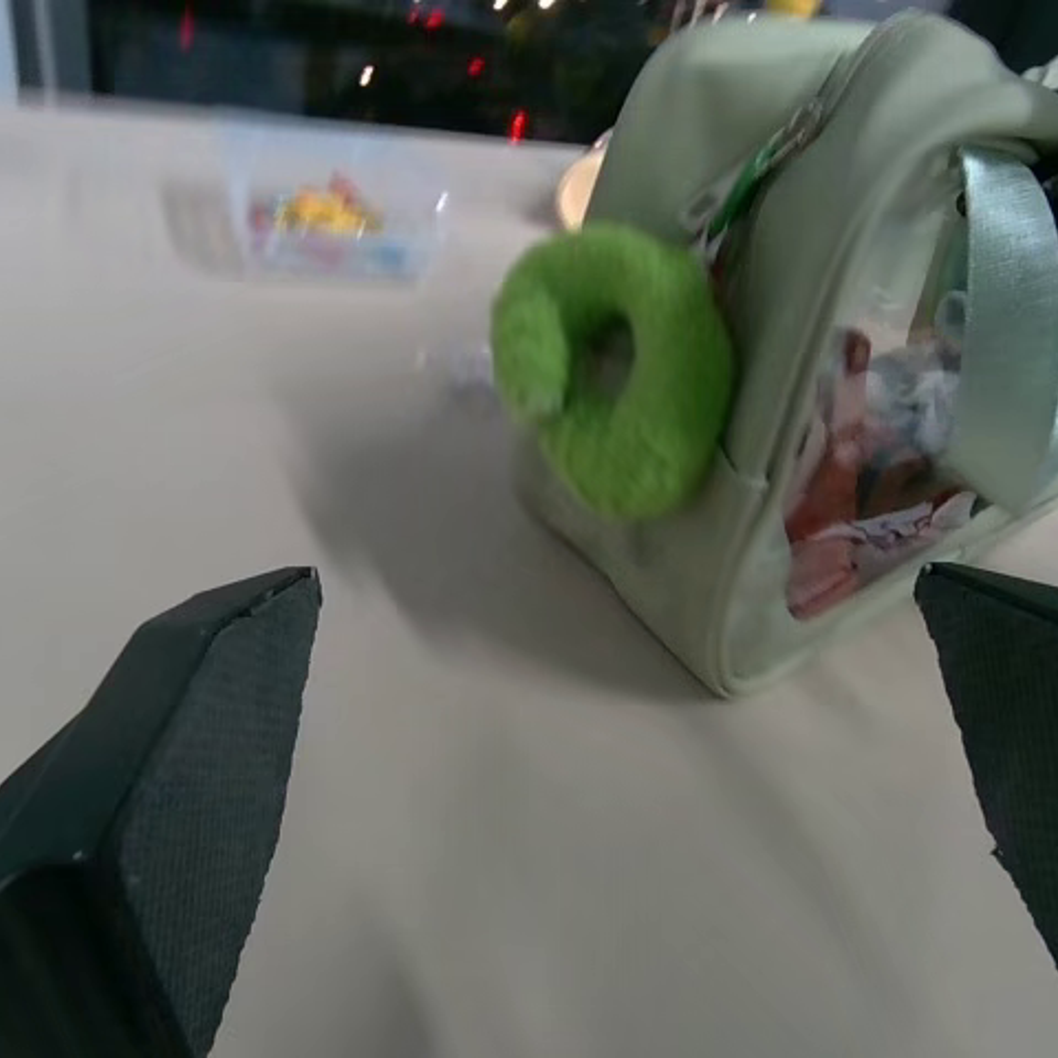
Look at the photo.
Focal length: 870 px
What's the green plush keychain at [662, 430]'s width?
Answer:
approximately 5.3 centimeters
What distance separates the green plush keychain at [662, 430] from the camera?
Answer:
approximately 19.1 centimeters
